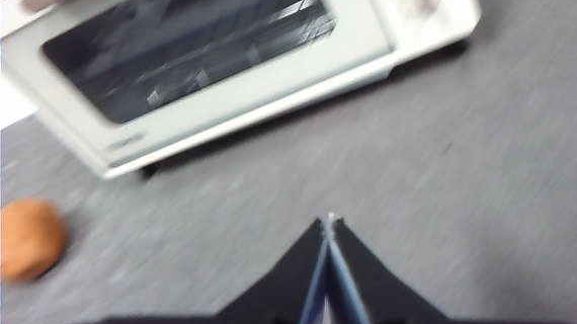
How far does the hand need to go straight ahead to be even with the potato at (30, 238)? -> 8 in
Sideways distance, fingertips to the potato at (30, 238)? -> 10 in left
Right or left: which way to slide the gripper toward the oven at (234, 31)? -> left
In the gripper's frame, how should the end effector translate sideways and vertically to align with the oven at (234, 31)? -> 3 in left; 1 in up
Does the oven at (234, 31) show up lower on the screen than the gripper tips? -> no
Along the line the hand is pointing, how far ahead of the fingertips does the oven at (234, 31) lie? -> 10 in
